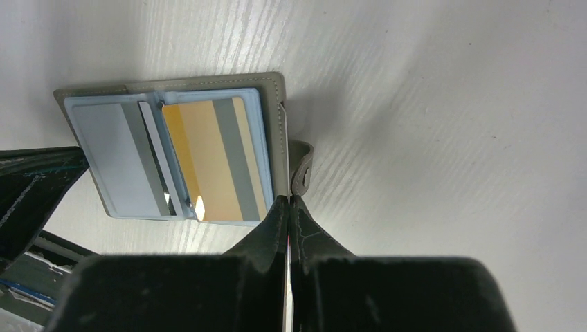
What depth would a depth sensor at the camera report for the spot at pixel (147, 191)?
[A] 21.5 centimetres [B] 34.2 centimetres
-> A
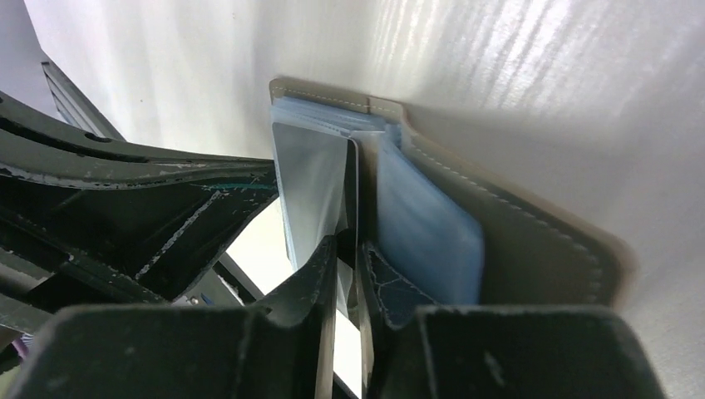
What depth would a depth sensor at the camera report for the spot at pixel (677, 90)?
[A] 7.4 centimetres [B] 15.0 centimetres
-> A
